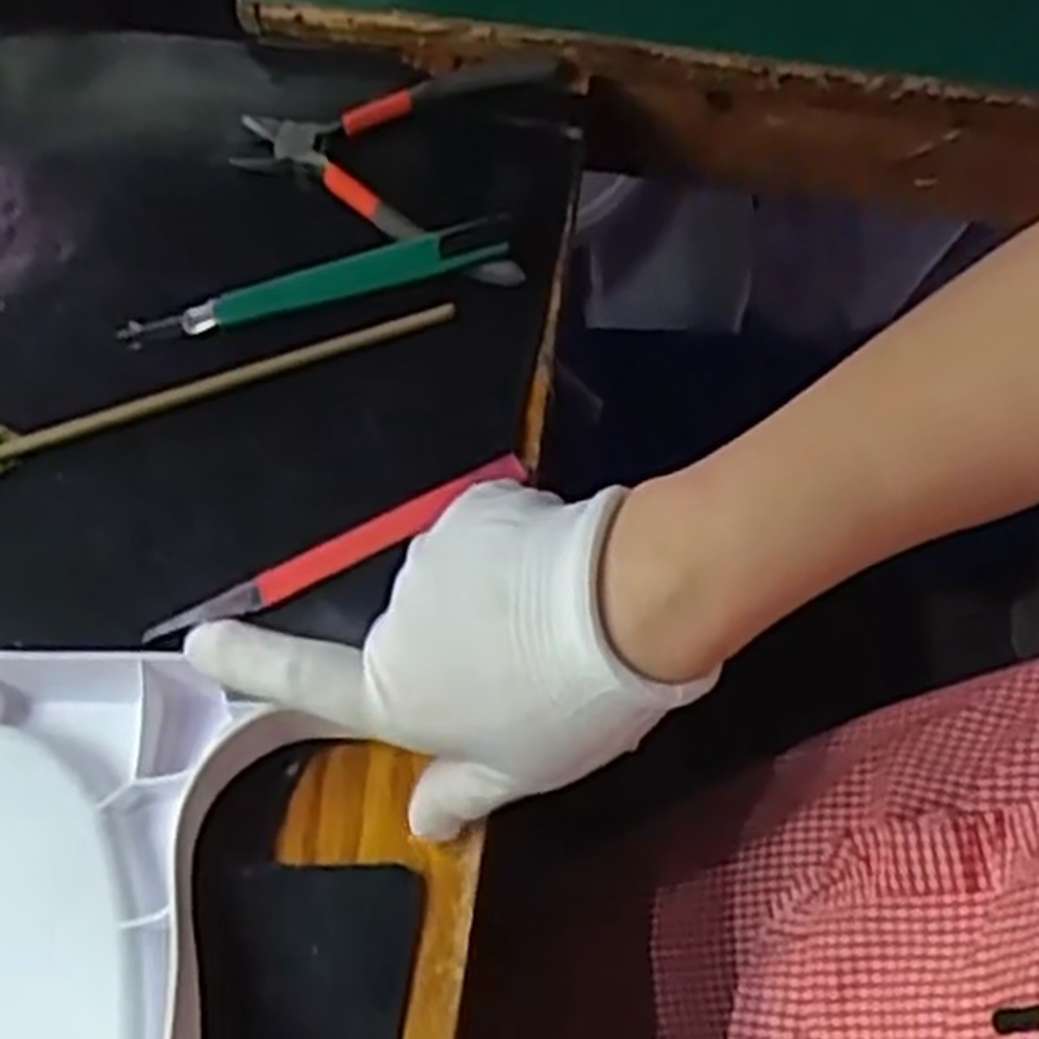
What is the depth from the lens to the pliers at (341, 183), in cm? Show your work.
Opposite edges: (231, 163), (558, 65)
Physical span across the view: about 15.4 cm
Span in pixels = sqrt((558 - 231)^2 + (163 - 65)^2) = 341 px
Focal length: about 1270 px
Distance = focal length * physical span / span in pixels = 1270 * 15.4 / 341 = 57.4 cm
